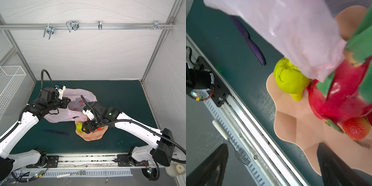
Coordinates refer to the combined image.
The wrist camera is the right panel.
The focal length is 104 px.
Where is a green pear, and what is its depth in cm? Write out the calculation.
Pixel: (289, 80)
Edges: (275, 66), (303, 91)
Size in pixels = sqrt((303 - 275)^2 + (91 - 66)^2) = 38 px
Actual size: about 6.4 cm
Depth = focal length * actual size / size in pixels = 104 * 6.4 / 38 = 17.5 cm
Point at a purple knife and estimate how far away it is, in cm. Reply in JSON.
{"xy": [247, 38], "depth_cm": 31.8}
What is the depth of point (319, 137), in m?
0.222
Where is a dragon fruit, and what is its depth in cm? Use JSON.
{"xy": [344, 96], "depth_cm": 13.9}
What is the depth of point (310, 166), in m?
0.251
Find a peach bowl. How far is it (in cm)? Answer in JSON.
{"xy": [295, 125], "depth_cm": 22.9}
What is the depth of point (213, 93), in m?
0.365
